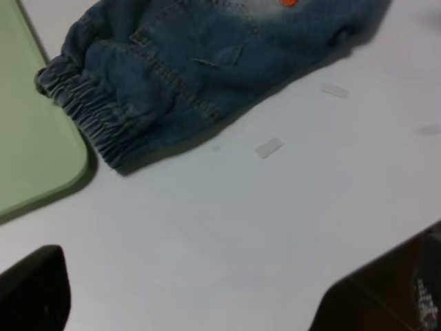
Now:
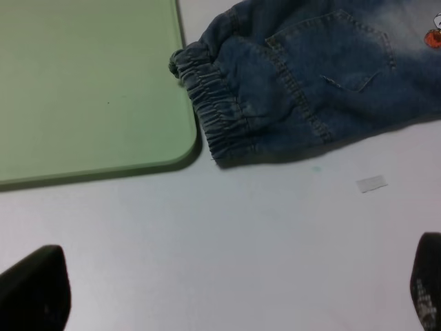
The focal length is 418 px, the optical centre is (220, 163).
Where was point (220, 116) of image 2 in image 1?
[105, 125]
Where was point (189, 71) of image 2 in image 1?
[58, 88]
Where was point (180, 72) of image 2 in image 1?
[49, 92]
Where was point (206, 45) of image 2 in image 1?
[68, 58]
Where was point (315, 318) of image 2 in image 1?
[251, 289]
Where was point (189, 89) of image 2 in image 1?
[64, 106]
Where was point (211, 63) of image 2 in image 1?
[80, 73]
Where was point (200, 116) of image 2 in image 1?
[84, 130]
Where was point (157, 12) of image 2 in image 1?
[9, 37]
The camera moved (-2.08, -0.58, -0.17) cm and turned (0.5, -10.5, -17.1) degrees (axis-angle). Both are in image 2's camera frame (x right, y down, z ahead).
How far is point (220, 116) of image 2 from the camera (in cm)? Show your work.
Same point in image 1: (105, 125)
Lens distortion: small
Corrected for the turn = (105, 125) rotated by (-0.5, 10.5, 17.1) degrees = (198, 110)
Parallax in x = 198 - 220 = -22 px
Pixels from centre = 198 - 220 = -22 px
Depth = (focal length × move right - pixels from centre × move ahead) / parallax = (418 × (-2.08) - (-22) × (-0.17)) / (-22) = (-869.44 - 3.74) / (-22) = -873.18 / (-22) = 39.7 cm
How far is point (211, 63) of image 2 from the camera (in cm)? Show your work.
Same point in image 1: (80, 73)
Lens distortion: small
Corrected for the turn = (80, 73) rotated by (-0.5, 10.5, 17.1) degrees = (191, 55)
Parallax in x = 191 - 211 = -20 px
Pixels from centre = 191 - 220 = -29 px
Depth = (focal length × move right - pixels from centre × move ahead) / parallax = (418 × (-2.08) - (-29) × (-0.17)) / (-20) = (-869.44 - 4.93) / (-20) = -874.37 / (-20) = 43.7 cm
